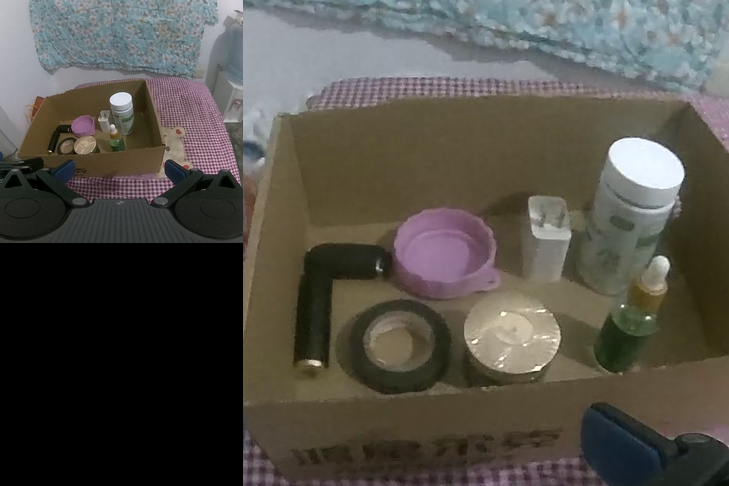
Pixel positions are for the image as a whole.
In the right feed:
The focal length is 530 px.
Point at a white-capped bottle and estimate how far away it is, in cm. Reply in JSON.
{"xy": [629, 220], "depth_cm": 29.9}
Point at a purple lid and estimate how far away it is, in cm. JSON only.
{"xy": [444, 252], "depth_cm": 37.1}
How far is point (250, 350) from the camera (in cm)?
22.6
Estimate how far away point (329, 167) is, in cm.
35.9
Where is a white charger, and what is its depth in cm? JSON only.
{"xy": [547, 248], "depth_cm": 33.9}
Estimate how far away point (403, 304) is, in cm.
34.6
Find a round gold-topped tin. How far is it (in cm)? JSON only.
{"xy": [511, 339], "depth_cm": 29.9}
